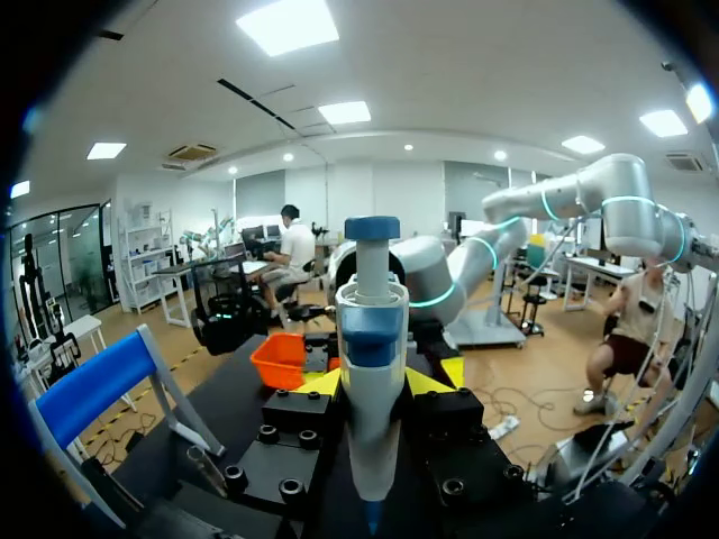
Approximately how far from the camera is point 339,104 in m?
2.291

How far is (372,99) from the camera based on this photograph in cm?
225.6

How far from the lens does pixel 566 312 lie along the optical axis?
255.3 cm

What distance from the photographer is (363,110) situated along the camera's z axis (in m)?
2.487

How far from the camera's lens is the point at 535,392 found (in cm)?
130.3

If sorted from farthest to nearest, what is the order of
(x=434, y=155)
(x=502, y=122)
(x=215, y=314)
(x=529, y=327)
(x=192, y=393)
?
(x=434, y=155)
(x=502, y=122)
(x=529, y=327)
(x=215, y=314)
(x=192, y=393)

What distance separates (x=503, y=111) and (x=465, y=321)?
8.807 feet

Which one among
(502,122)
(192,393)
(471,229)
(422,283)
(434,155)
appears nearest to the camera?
(422,283)

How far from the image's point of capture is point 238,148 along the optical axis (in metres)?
3.374

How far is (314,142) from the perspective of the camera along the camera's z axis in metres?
3.446

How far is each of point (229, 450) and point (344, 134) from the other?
4.014 meters

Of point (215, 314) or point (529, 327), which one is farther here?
point (529, 327)

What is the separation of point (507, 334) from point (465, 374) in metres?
0.723

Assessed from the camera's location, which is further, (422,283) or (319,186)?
(319,186)

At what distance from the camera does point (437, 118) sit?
2723 millimetres

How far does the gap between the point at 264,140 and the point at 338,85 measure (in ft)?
6.729

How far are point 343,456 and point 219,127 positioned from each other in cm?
369.4

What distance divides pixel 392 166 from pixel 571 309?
451.6cm

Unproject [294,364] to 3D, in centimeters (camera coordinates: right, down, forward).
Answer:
(-22.0, 25.4, 65.2)

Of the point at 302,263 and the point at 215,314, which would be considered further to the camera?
the point at 302,263

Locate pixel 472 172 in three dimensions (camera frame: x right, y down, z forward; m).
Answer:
(2.372, -2.454, 4.732)

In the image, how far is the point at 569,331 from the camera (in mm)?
2052

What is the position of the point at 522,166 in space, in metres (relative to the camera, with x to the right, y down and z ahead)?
(3.549, -2.594, 4.221)
